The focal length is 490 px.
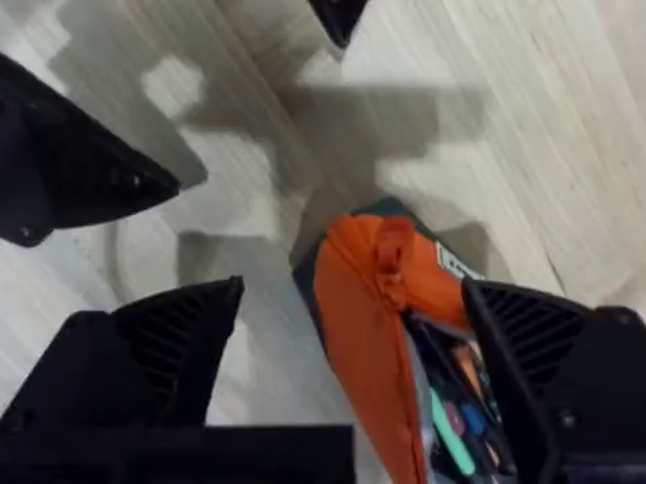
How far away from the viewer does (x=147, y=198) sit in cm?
20.4

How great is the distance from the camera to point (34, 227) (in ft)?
0.549

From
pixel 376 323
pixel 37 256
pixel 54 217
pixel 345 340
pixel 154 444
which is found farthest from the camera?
pixel 37 256

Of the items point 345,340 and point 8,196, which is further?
point 345,340

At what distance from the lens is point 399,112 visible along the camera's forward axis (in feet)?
0.902

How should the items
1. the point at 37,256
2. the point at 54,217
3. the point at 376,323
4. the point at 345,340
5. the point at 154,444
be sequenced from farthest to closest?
the point at 37,256
the point at 345,340
the point at 376,323
the point at 54,217
the point at 154,444

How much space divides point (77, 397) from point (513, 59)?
0.265m

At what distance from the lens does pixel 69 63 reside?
0.255 m

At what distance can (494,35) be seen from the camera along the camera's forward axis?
267 millimetres

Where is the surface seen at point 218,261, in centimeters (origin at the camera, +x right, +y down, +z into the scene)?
(-6.0, 1.1, 29.1)

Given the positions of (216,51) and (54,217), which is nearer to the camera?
(54,217)

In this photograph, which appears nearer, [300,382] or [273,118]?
[273,118]

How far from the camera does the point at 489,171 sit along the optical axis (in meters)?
0.289

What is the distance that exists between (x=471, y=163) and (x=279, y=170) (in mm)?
113

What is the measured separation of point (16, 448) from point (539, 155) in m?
0.282

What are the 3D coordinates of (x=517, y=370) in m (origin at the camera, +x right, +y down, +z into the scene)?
(0.051, 0.034, 0.127)

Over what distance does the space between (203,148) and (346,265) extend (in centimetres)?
10.6

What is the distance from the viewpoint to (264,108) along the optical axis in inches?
10.57

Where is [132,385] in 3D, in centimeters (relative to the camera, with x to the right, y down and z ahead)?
(-4.6, 3.5, 12.3)

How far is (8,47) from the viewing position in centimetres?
25.1

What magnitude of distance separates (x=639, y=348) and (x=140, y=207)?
179mm

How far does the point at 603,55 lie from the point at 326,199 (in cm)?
18.0

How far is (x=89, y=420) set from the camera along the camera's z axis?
0.375ft
